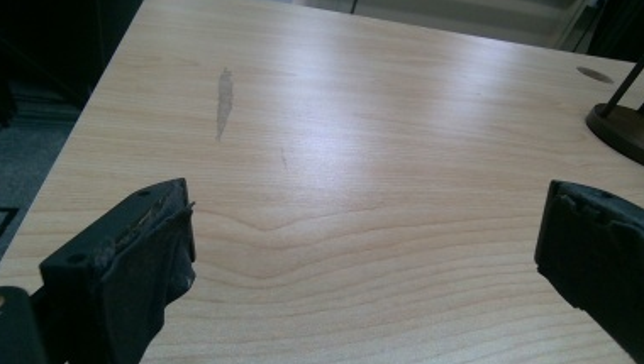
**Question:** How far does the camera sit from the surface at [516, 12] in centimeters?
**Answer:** 159.2

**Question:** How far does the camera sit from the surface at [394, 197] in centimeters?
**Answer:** 20.0

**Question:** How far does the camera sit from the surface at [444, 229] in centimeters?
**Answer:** 18.8

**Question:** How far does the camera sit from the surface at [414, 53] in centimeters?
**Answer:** 39.6

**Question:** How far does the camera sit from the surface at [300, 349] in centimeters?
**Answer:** 12.6

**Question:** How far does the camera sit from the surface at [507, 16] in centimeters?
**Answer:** 159.9

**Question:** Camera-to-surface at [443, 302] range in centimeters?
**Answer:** 15.2

